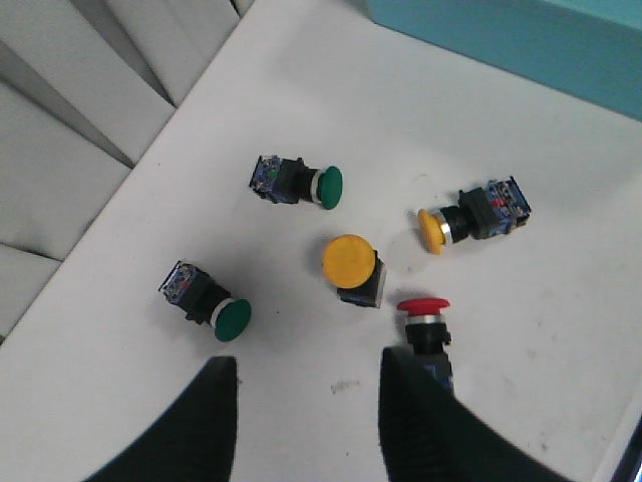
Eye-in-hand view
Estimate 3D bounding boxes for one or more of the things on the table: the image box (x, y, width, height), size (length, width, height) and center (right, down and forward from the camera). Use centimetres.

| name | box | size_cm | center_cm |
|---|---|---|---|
| green push button switch | [215, 299, 37, 42] | [3.8, 1.5, 3.4] | [-7.3, 6.8, 42.8] |
| green push button switch | [317, 166, 26, 44] | [3.5, 1.5, 3.4] | [0.9, -4.4, 43.6] |

